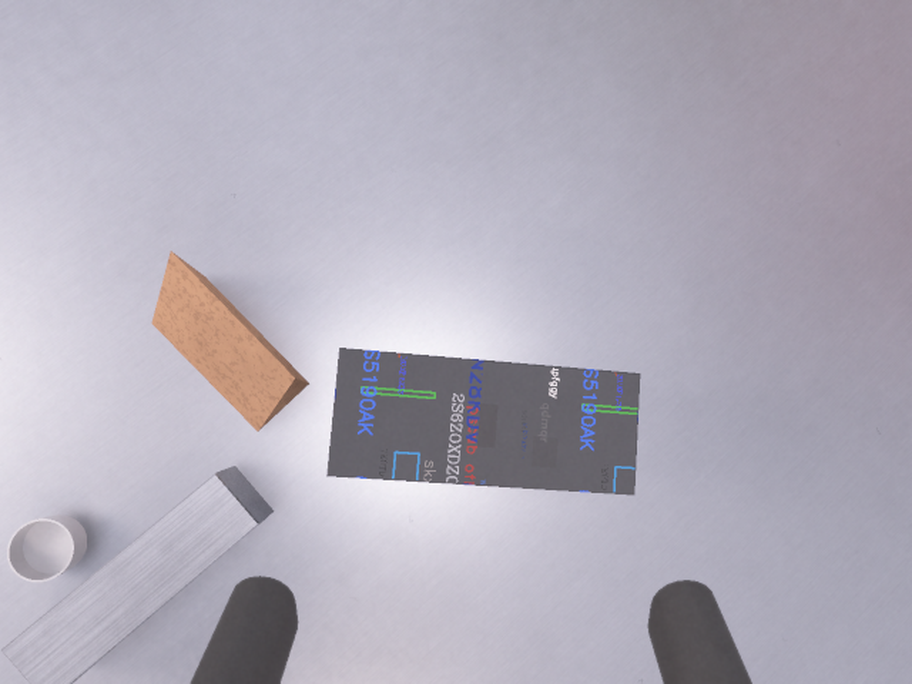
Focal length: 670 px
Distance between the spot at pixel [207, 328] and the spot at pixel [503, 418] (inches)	6 in
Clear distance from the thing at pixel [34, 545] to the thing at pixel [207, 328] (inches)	4 in
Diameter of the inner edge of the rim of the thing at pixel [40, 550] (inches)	1 in
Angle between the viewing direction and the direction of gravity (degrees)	8 deg
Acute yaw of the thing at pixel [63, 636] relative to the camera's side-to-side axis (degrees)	41 deg
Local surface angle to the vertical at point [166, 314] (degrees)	32 deg
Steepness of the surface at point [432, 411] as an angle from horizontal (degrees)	0 deg
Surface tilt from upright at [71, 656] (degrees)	90 deg
